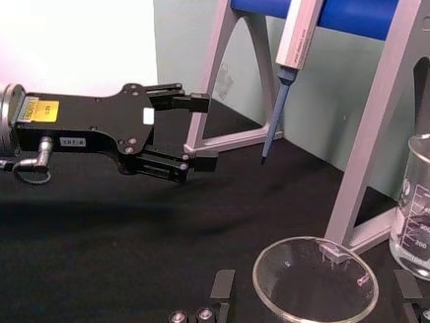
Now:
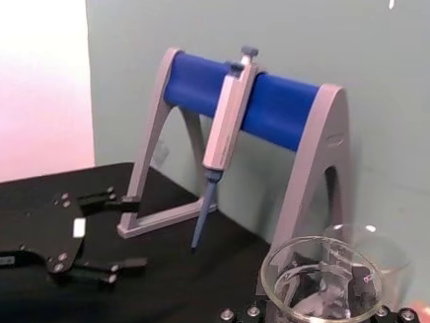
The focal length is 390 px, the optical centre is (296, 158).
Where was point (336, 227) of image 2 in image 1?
[424, 137]
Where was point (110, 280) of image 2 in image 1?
[182, 167]
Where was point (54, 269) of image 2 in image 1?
[125, 150]
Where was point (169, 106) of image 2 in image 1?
[235, 15]
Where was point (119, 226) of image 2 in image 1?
[186, 145]
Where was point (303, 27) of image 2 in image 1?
out of view
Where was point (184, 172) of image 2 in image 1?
[249, 101]
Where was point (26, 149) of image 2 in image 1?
[96, 86]
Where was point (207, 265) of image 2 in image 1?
[275, 184]
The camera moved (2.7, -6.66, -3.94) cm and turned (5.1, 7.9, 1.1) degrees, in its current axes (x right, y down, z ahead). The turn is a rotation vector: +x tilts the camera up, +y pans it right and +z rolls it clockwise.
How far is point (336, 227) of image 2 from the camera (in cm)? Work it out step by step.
Match in image 1: (424, 137)
Lens distortion: small
Without the rotation = (424, 137) rotated by (-5.1, -7.9, -1.1) degrees = (366, 170)
Shift in y = 170 - 227 = -57 px
Pixels from centre = 170 - 158 = 12 px
Depth = (focal length * move down - pixels from centre * move ahead) / shift = (390 * (-6.66) - 12 * (-3.94)) / (-57) = (-2597.4 - (-47.28)) / (-57) = -2550.12 / (-57) = 44.7 cm
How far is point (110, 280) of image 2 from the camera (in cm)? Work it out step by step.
Match in image 1: (182, 167)
Lens distortion: small
Without the rotation = (182, 167) rotated by (-5.1, -7.9, -1.1) degrees = (120, 206)
Shift in y = 206 - 280 = -74 px
Pixels from centre = 206 - 158 = 48 px
Depth = (focal length * move down - pixels from centre * move ahead) / shift = (390 * (-6.66) - 48 * (-3.94)) / (-74) = (-2597.4 - (-189.12)) / (-74) = -2408.28 / (-74) = 32.5 cm
